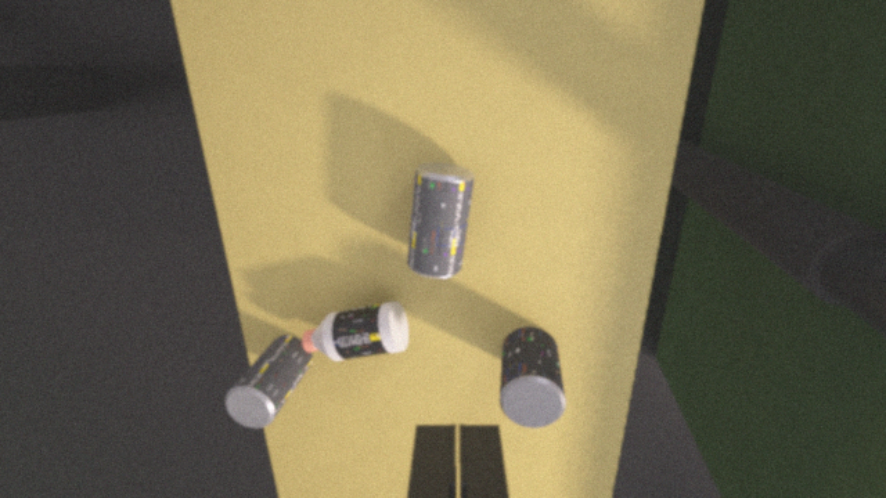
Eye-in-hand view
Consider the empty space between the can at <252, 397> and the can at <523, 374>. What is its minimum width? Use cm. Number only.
27.9

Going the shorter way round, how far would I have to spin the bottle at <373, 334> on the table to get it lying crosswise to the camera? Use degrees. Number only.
16

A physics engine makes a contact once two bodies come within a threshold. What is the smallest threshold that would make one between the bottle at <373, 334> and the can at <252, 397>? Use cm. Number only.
2.6

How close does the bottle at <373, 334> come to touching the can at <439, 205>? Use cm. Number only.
6.6

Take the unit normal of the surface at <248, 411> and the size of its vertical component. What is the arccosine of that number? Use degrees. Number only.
0

